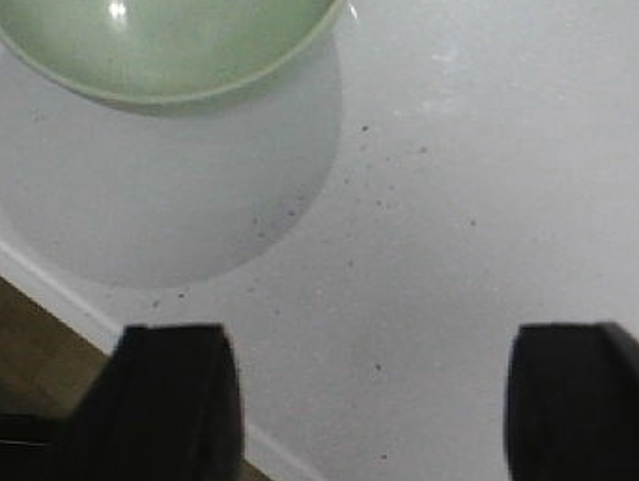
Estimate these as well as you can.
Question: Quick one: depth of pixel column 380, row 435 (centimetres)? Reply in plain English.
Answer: Seen from the camera, pixel column 380, row 435 lies at a depth of 32.2 centimeters.

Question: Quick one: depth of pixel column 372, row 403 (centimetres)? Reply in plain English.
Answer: Seen from the camera, pixel column 372, row 403 lies at a depth of 32.4 centimeters.

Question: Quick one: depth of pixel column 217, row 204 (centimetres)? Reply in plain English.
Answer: Seen from the camera, pixel column 217, row 204 lies at a depth of 34.3 centimeters.

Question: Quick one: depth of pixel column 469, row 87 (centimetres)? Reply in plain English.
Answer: Seen from the camera, pixel column 469, row 87 lies at a depth of 35.1 centimeters.

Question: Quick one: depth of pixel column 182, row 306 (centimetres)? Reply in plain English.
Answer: Seen from the camera, pixel column 182, row 306 lies at a depth of 33.4 centimeters.

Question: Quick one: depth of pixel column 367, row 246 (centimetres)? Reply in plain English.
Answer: Seen from the camera, pixel column 367, row 246 lies at a depth of 33.7 centimeters.

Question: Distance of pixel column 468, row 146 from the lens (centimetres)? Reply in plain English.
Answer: The z-distance from the camera to pixel column 468, row 146 is 34.5 centimeters.

